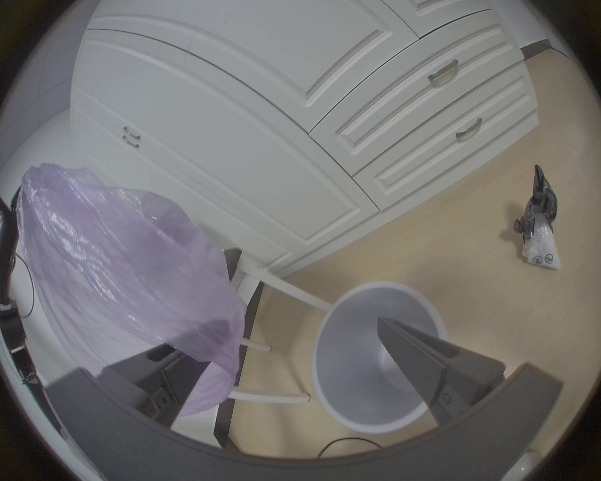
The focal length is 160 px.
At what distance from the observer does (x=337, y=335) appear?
0.992ft

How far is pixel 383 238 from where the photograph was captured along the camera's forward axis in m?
0.586

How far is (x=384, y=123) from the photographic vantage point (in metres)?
0.338

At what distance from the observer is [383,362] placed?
1.105 feet

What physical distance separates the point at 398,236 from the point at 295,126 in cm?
49.5

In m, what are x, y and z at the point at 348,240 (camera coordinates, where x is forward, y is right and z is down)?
(0.699, 0.212, -0.003)

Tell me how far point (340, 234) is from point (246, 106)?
56.4 centimetres

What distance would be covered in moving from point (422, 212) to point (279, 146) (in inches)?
20.77

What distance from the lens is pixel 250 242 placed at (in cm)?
79.8

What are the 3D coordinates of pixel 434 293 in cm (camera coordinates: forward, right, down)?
(34.2, 35.3, 13.9)

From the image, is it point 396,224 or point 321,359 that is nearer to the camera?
point 321,359

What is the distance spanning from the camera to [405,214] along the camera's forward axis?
54.7 centimetres

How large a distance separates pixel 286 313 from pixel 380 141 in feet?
2.757

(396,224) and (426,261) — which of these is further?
(396,224)

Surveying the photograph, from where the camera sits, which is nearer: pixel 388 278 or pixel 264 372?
pixel 388 278

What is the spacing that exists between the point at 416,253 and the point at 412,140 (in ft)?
1.099

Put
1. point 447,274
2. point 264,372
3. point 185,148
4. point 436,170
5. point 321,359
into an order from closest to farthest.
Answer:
point 321,359 → point 447,274 → point 436,170 → point 185,148 → point 264,372

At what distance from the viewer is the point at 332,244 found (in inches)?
28.93

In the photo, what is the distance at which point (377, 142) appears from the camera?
0.379m

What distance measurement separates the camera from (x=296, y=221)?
0.653m

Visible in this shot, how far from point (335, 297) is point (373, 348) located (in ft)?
0.922

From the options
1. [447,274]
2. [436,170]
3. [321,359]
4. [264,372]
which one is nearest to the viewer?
[321,359]

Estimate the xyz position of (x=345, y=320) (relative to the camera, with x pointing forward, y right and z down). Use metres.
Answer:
(0.307, 0.092, 0.164)
